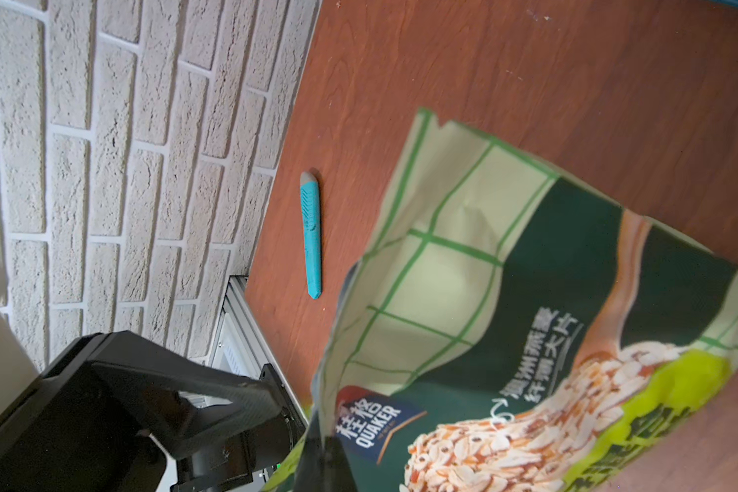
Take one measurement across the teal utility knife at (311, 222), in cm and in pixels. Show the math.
Physical size ≈ 15.9 cm
Edges: (309, 171), (315, 299)
Size in the image = √((315 - 309)² + (299 - 171)²) = 128 px
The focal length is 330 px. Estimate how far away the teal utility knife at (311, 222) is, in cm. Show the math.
Distance = focal length · physical size / size in the image = 330 · 15.9 / 128 = 41.0 cm
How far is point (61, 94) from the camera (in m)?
0.405
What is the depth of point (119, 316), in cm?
57.8
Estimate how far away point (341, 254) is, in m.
0.402
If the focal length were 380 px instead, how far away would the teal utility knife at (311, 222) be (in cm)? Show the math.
Distance = focal length · physical size / size in the image = 380 · 15.9 / 128 = 47.2 cm
